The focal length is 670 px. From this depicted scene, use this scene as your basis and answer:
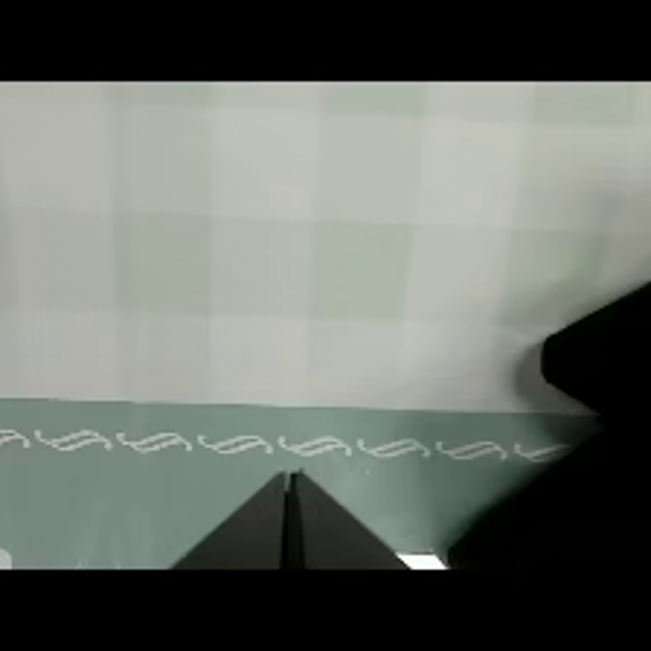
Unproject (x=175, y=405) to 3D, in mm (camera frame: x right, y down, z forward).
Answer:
(-48, 20, 300)

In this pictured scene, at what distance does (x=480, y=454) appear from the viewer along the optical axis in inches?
12.39

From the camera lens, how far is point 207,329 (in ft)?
0.936

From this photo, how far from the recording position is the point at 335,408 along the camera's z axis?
0.303 meters

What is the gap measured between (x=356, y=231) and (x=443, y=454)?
115mm

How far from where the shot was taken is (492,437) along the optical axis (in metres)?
0.312

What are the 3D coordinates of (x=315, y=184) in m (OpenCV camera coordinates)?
(0.013, -0.071, 0.265)

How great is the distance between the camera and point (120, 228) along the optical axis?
0.266 m

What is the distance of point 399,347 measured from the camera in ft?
0.959

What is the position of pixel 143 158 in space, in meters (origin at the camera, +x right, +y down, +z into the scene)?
(-0.054, -0.079, 0.258)

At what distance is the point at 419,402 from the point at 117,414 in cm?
13.7

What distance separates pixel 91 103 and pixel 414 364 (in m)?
0.169

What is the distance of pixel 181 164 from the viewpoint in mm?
259

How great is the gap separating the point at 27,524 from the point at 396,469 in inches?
6.98

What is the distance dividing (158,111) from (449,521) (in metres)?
0.227

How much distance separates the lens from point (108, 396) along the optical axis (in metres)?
0.296

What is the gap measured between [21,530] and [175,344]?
122 mm

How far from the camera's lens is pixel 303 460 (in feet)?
1.023
